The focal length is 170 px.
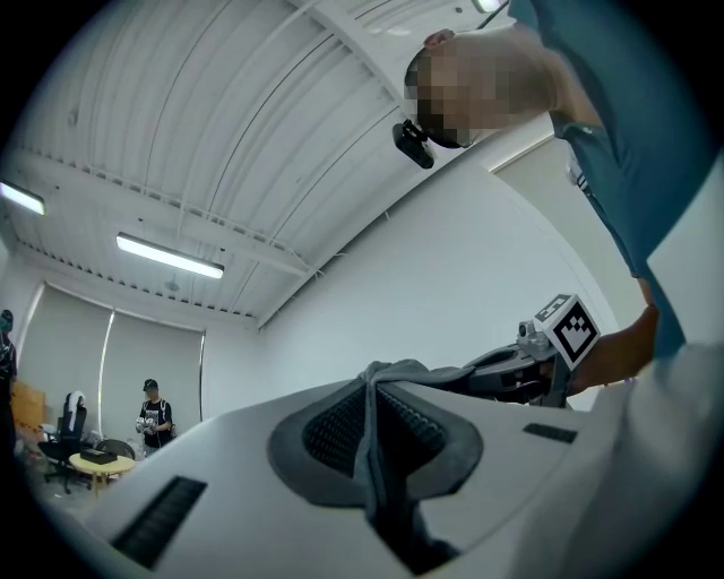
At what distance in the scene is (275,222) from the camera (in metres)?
1.52

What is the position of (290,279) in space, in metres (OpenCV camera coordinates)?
(-1.029, -0.177, 2.257)

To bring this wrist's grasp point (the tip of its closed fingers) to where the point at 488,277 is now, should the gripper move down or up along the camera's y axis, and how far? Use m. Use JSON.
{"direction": "up", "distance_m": 0.148}

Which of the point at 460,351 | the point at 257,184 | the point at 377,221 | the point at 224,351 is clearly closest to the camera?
the point at 460,351

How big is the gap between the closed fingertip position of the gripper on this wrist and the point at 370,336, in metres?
1.33

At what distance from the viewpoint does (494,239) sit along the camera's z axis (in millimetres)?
944

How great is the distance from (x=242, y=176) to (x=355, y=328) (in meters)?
1.64

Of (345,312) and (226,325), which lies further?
(226,325)

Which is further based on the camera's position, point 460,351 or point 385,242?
point 385,242

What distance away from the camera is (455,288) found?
106.0cm

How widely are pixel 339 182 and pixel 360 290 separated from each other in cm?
100.4

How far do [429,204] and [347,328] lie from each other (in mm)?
1349

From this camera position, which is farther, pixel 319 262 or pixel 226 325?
pixel 226 325

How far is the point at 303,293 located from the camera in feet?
7.39

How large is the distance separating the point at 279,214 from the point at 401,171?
1.20 metres

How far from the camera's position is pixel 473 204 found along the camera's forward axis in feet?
3.55

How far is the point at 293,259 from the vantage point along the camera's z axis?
190.9 cm

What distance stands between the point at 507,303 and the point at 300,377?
7.089 feet

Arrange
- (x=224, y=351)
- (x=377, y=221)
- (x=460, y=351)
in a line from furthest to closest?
(x=224, y=351) → (x=377, y=221) → (x=460, y=351)

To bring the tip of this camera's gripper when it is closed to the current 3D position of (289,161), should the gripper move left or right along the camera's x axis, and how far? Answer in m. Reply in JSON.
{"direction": "left", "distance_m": 0.603}

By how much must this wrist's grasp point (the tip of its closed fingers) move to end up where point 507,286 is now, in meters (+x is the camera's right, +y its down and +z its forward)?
(0.847, -0.089, 0.738)

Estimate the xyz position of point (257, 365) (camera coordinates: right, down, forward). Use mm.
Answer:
(-1878, 1290, 2583)

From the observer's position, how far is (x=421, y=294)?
121.3 cm

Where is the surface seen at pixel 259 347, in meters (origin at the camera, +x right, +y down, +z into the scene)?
(-1.932, 1.020, 2.788)

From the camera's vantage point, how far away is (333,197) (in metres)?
1.47

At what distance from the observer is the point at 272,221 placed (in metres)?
1.50

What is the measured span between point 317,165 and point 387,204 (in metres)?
0.69
